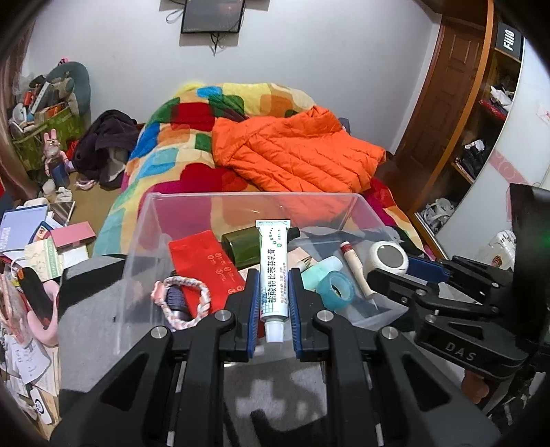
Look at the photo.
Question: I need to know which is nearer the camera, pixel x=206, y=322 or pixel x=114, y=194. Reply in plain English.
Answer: That's pixel x=206, y=322.

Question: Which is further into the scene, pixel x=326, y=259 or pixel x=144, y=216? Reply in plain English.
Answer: Looks like pixel x=326, y=259.

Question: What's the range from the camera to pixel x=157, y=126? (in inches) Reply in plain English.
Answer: 22.7 in from the camera.

